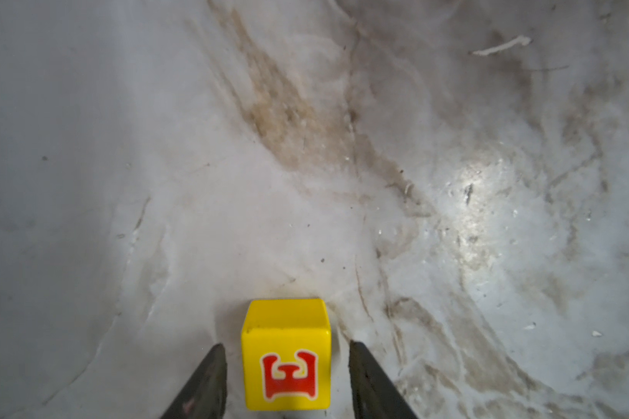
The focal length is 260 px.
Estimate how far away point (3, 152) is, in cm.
9.1
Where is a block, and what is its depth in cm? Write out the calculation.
Position in the image: (286, 331)
Edges: (242, 355), (331, 354)
Size in pixels = √((331 - 242)² + (355 - 354)²) = 89 px
Real size ≈ 2.8 cm
Depth = focal length × real size / size in pixels = 260 × 2.8 / 89 = 8.2 cm
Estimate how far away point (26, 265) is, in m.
0.10
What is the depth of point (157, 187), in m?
0.09
